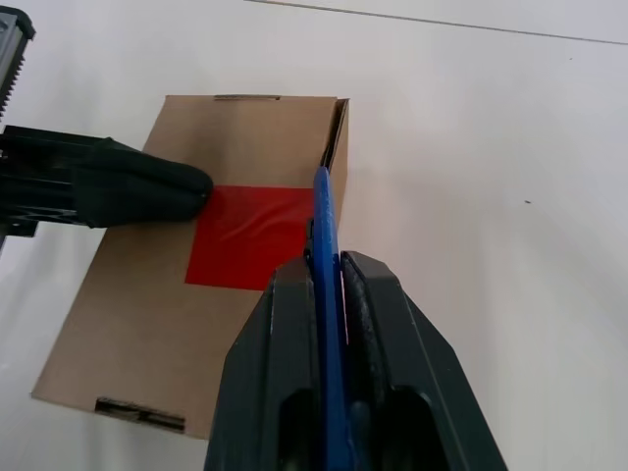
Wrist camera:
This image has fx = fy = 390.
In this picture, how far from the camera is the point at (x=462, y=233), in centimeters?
Roughly 20 cm from the viewpoint.
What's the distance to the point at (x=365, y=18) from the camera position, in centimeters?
Somewhere near 30 cm.
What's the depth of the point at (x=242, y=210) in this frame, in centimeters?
16 cm or so.
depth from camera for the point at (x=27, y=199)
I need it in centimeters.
Somewhere near 14 cm.
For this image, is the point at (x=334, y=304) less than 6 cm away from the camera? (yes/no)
no
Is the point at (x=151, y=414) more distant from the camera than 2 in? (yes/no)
yes
